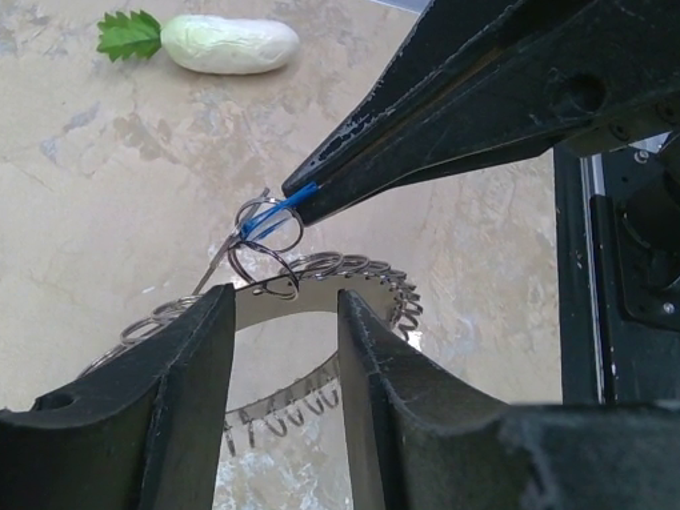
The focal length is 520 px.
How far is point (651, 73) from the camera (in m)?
0.084
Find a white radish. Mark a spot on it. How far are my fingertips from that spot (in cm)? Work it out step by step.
Where the fingertips would meet: pixel (285, 297), depth: about 14.8 cm
White radish: pixel (212, 44), depth: about 47.5 cm
Ahead = object depth - fingertip depth = 47.5 - 14.8 = 32.7 cm
Right of the fingertips: about -8.4 cm
Down from the fingertips: about -17.8 cm
Total distance = sqrt(ahead^2 + right^2 + down^2) = sqrt(32.7^2 + (-8.4)^2 + (-17.8)^2) = 38.2 cm
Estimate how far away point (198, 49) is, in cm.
47.4
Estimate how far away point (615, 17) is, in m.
0.084
